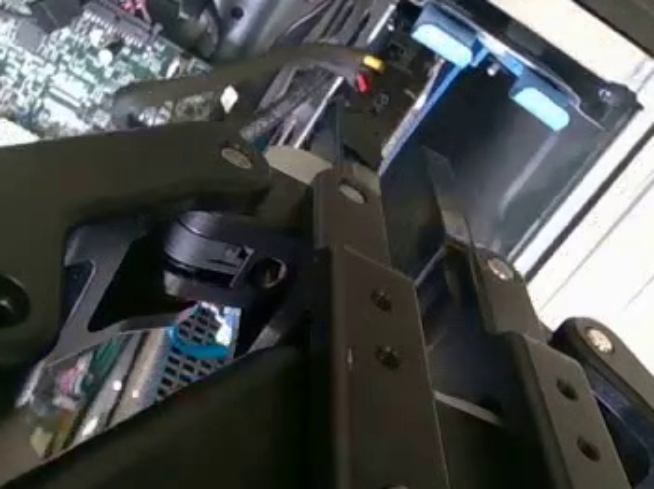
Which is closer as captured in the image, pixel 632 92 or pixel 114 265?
pixel 114 265

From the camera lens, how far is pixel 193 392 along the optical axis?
3.06 inches

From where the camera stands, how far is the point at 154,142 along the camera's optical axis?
0.336 ft

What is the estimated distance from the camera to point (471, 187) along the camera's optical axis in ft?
0.875

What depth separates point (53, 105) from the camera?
0.339 meters

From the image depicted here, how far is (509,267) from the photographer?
0.125m

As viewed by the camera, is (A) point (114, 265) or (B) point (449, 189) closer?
(A) point (114, 265)

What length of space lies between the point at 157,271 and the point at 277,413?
0.111 feet

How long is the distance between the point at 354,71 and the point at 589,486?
13.6cm

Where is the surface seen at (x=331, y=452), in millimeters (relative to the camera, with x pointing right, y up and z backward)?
(0, -19, -69)

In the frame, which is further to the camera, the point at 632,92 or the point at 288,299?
the point at 632,92

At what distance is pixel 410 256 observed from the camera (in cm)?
13.4

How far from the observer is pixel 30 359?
6.7 centimetres

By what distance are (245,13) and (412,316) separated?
0.884ft

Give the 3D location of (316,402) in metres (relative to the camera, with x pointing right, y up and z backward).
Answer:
(-0.001, -0.016, -0.078)

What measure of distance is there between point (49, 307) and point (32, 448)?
13 mm

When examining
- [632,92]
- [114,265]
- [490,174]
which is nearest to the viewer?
[114,265]

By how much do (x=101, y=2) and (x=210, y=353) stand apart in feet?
0.511

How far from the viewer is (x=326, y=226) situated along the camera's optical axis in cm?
10.5

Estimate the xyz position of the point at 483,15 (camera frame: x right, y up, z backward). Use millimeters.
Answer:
(41, 60, -189)

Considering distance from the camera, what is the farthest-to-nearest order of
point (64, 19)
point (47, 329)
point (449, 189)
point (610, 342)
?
point (64, 19) > point (449, 189) > point (610, 342) > point (47, 329)

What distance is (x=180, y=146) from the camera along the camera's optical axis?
105 millimetres

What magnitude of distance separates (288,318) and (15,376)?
0.041 m
